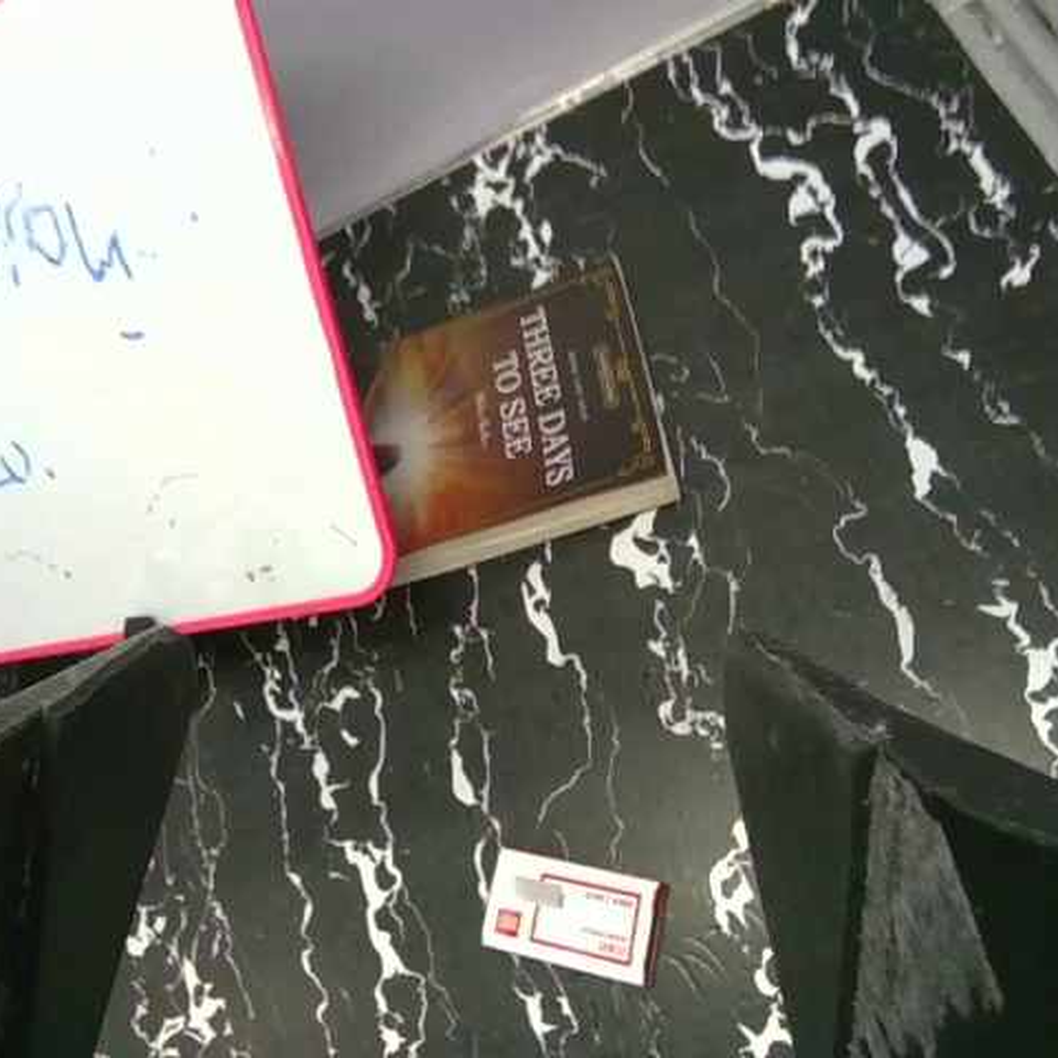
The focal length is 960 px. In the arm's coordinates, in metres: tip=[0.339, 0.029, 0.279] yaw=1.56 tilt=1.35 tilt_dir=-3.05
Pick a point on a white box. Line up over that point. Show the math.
White box: at (571, 915)
Where the gripper would land: (753, 858)
Error right in the image ≈ -0.072 m
Error up in the image ≈ -0.019 m
Image right, in the arm's axes = (cos(yaw), sin(yaw)) = (cos(1.56), sin(1.56)) = (0.011, 1.000)
Image up, in the arm's axes = (-sin(yaw), cos(yaw)) = (-1.000, 0.011)
Move = error right × image right + error up × image up = -0.072 × (0.011, 1.000) + (-0.019) × (-1.000, 0.011) = (0.018, -0.072) m
New position = tip + move = (0.339, 0.029) + (0.018, -0.072) = (0.357, -0.043) m
Distance to move = √(0.018² + (-0.072)²) = 0.074 m
Lined up already (within 0.02 m)? 0.074 ≥ 0.02, so no
